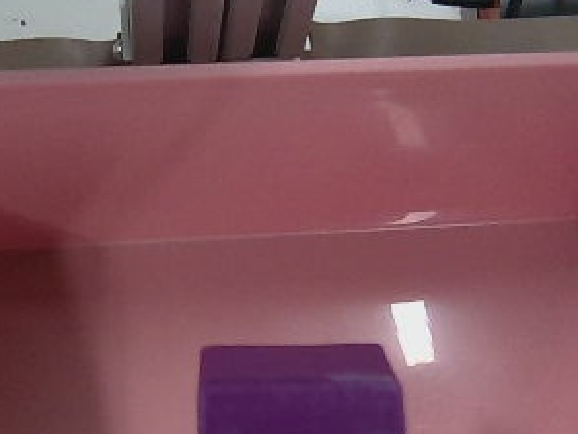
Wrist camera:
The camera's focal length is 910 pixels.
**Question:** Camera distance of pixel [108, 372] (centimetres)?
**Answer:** 29.8 centimetres

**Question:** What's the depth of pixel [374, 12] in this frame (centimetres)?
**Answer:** 50.0 centimetres

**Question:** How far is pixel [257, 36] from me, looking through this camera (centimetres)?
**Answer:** 31.6 centimetres

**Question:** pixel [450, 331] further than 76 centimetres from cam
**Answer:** no

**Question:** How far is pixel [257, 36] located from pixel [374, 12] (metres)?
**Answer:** 0.199 metres

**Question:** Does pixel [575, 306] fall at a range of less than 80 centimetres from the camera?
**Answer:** yes

